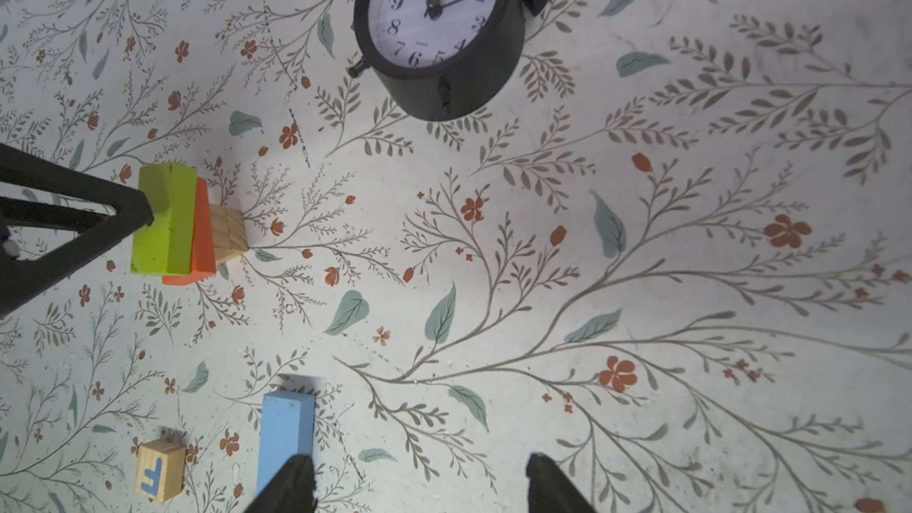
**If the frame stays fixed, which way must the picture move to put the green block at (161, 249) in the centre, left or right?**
right

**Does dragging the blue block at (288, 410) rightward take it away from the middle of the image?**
no

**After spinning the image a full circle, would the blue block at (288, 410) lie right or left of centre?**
left

